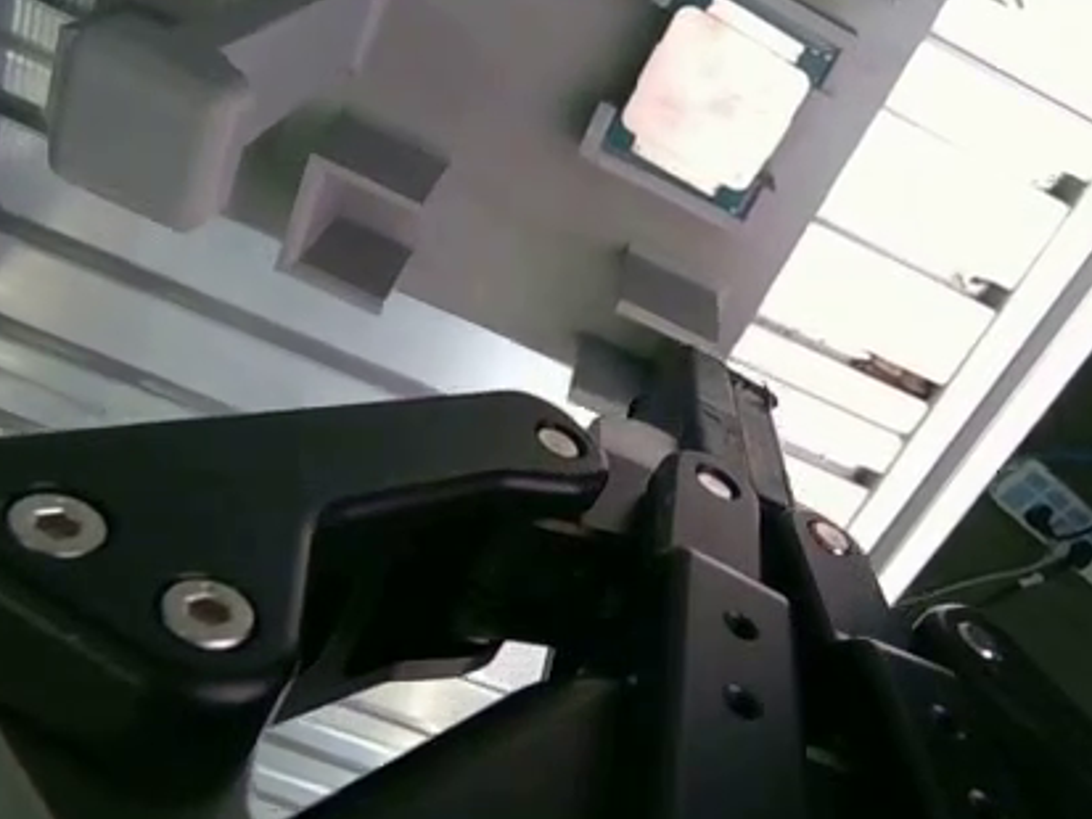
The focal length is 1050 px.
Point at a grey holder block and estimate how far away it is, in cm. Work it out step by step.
Pixel: (352, 233)
Opposite edges: (324, 286), (392, 136)
Span in the image = √((392 − 324)² + (286 − 136)²) = 165 px
Real span ≈ 5.0 cm
Depth = focal length × real span ÷ span in the image = 1050 × 5.0 ÷ 165 = 31.8 cm
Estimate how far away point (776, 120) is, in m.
0.295
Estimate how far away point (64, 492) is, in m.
0.074
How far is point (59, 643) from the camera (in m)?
0.065
